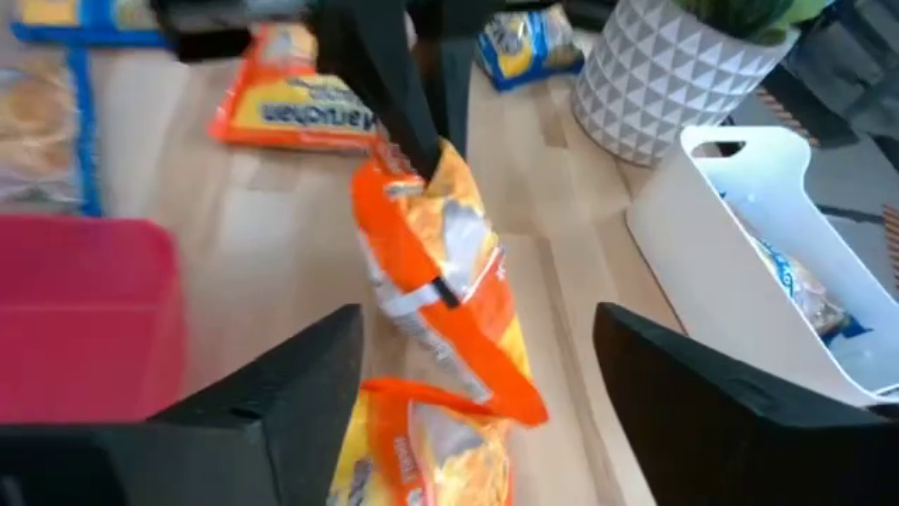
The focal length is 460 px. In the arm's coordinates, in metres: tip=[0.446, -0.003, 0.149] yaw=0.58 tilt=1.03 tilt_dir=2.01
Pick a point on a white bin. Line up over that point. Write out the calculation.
White bin: pixel (740, 316)
Spot straight below the gripper: (406, 449)
Gap right in the image ~ 0.203 m
Gap up in the image ~ 0.087 m
Image right, in the arm's axes = (cos(yaw), sin(yaw)) = (cos(0.58), sin(0.58)) = (0.836, 0.548)
Image up, in the arm's axes = (-sin(yaw), cos(yaw)) = (-0.548, 0.836)
Move = gap right * image right + gap up * image up = 0.203 * (0.836, 0.548) + 0.087 * (-0.548, 0.836) = (0.122, 0.184) m
Goal = tip + move = (0.446, -0.003) + (0.122, 0.184) = (0.568, 0.181) m
Length of the move = sqrt(0.122**2 + 0.184**2) = 0.221 m
Already lined up (within 0.02 m)? 0.221 >= 0.02, so no
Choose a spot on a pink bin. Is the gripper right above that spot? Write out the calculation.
Pink bin: pixel (92, 307)
Spot straight below the gripper: (406, 449)
Gap right in the image ~ -0.159 m
Gap up in the image ~ 0.060 m
Image right, in the arm's axes = (cos(yaw), sin(yaw)) = (cos(0.58), sin(0.58)) = (0.836, 0.548)
Image up, in the arm's axes = (-sin(yaw), cos(yaw)) = (-0.548, 0.836)
Move = gap right * image right + gap up * image up = -0.159 * (0.836, 0.548) + 0.060 * (-0.548, 0.836) = (-0.166, -0.037) m
Goal = tip + move = (0.446, -0.003) + (-0.166, -0.037) = (0.280, -0.040) m
Length of the move = sqrt((-0.166)**2 + (-0.037)**2) = 0.170 m
Lined up (within 0.02 m)? 0.170 >= 0.02, so no
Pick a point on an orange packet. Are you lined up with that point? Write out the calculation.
Orange packet: pixel (291, 107)
Spot straight below the gripper: (406, 449)
Gap right in the image ~ -0.092 m
Gap up in the image ~ 0.208 m
Image right, in the arm's axes = (cos(yaw), sin(yaw)) = (cos(0.58), sin(0.58)) = (0.836, 0.548)
Image up, in the arm's axes = (-sin(yaw), cos(yaw)) = (-0.548, 0.836)
Move = gap right * image right + gap up * image up = -0.092 * (0.836, 0.548) + 0.208 * (-0.548, 0.836) = (-0.191, 0.123) m
Goal = tip + move = (0.446, -0.003) + (-0.191, 0.123) = (0.255, 0.120) m
Length of the move = sqrt((-0.191)**2 + 0.123**2) = 0.227 m
Lined up (within 0.02 m)? 0.227 >= 0.02, so no
